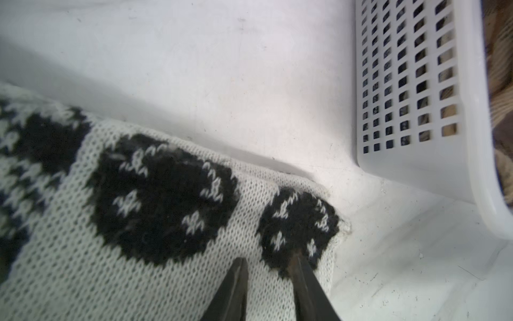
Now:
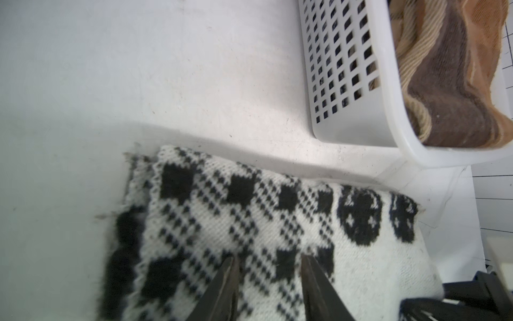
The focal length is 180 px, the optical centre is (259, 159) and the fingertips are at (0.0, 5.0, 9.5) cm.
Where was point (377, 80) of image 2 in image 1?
[455, 126]
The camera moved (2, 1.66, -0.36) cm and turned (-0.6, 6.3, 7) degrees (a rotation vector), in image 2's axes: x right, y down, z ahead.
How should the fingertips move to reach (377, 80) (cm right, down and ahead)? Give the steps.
Match in image 1: (455, 126)
Lens distortion: small
Without the rotation = (455, 126) rotated by (0.6, -6.3, -7) degrees = (412, 107)
Shift in x = 412 − 377 = 35 px
Pixels from centre = 412 − 259 = 153 px
Depth = (focal length × move right − pixels from centre × move ahead) / shift = (180 × 2 − 153 × (-0.36)) / 35 = (360 − (-55.08)) / 35 = 415.08 / 35 = 11.9 cm
Right of the camera ≈ 7.8 cm
Down from the camera ≈ -4.9 cm
Offset = (right, down, depth) − fingertips = (7.8, -4.9, 11.9) − (0.0, 5.0, 9.5) = (7.8, -9.9, 2.4) cm
Between the fingers? no
